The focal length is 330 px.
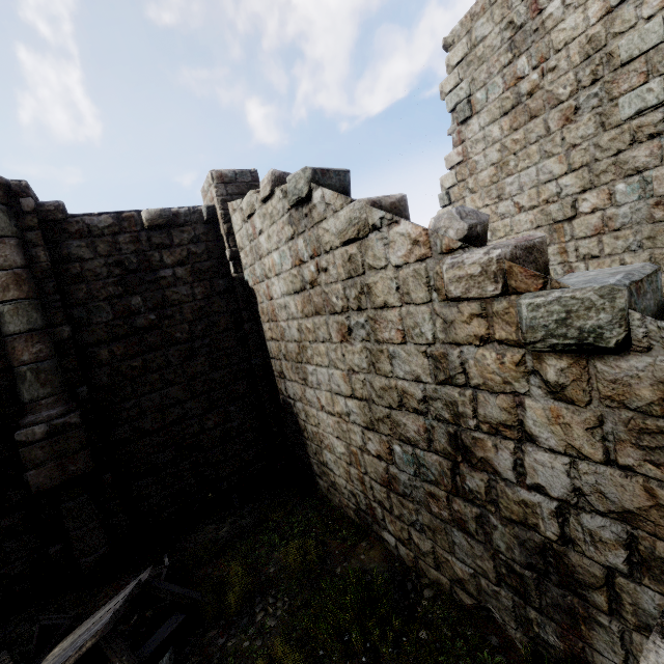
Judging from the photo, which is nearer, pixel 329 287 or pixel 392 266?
pixel 392 266

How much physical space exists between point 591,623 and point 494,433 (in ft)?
5.84

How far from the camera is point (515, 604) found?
3664 millimetres

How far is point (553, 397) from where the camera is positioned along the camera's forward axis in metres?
2.79

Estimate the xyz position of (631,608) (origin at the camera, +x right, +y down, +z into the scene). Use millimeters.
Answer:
(2419, 2235, 2684)

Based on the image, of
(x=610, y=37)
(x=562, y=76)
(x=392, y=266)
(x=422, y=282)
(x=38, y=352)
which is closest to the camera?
(x=422, y=282)

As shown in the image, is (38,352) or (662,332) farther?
(38,352)

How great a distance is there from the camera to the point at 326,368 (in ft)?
19.8

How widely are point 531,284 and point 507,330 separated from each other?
0.46 meters

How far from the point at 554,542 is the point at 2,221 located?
989 cm

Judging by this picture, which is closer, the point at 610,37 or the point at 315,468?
the point at 610,37

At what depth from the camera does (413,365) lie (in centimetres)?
411

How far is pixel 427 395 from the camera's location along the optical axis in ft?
13.2

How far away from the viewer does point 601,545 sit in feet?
9.06

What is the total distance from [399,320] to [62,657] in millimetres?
5933

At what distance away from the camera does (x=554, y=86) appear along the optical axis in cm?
614

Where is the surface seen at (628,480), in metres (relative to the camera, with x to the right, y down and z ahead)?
(2.22, 1.12, 2.49)

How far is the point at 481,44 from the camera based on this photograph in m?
7.17

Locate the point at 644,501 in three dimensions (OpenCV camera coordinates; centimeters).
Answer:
(229, 124, 243)

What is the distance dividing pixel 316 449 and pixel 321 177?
217 inches

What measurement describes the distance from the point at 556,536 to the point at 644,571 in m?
0.62

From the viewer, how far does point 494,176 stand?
25.2 ft

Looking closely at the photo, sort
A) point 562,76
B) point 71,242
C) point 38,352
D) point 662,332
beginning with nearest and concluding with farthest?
point 662,332
point 562,76
point 38,352
point 71,242
